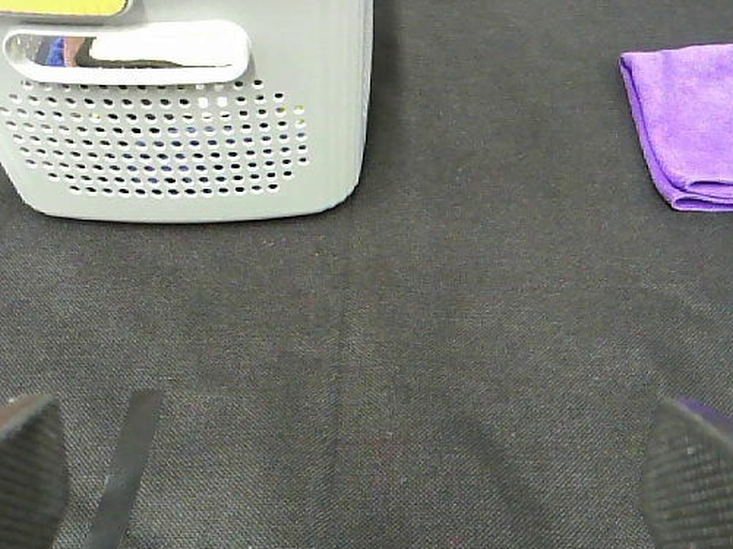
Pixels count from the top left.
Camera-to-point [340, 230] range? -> about 474 mm
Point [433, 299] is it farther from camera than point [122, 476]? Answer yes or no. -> yes
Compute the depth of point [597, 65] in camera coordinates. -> about 579 mm
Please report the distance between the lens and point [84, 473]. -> about 371 mm
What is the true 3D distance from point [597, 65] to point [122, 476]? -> about 460 mm
